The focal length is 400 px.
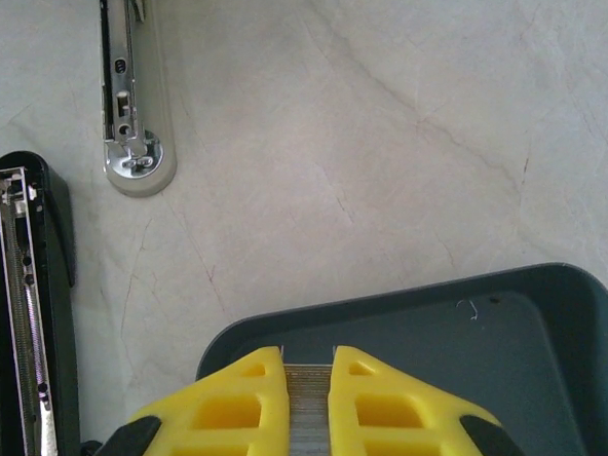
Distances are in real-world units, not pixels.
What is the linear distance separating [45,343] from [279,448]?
15.7 cm

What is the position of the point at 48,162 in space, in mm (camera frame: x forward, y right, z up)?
(216, -139, 35)

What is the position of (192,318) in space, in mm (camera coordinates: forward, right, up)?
(203, -56, -46)

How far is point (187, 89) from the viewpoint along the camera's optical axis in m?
0.23

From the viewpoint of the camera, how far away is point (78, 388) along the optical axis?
19.1cm

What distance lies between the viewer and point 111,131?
0.625ft

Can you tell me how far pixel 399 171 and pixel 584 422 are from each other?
0.504 feet

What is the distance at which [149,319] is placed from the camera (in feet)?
0.66

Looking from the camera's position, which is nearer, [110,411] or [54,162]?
[110,411]

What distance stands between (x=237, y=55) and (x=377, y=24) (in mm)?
92

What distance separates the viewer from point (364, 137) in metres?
0.23

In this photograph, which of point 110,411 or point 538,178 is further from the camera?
point 538,178

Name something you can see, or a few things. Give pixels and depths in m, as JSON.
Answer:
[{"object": "dark grey plastic tray", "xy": [493, 334], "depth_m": 0.209}, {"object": "opened black stapler", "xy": [24, 312], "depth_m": 0.174}]

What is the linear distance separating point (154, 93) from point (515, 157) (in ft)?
0.71

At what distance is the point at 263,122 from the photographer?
0.23 metres

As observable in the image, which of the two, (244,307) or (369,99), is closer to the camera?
(244,307)

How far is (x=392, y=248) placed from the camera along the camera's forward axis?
0.22m

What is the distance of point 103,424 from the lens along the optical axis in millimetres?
188
